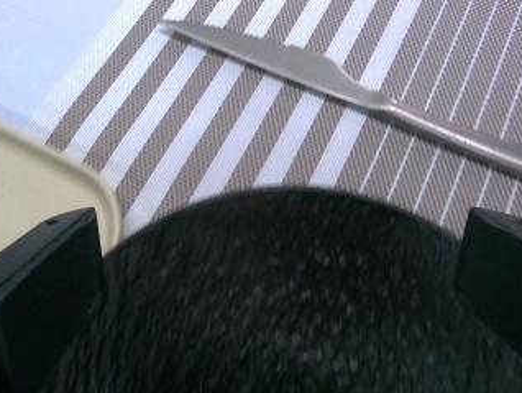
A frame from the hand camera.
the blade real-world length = 105 millimetres.
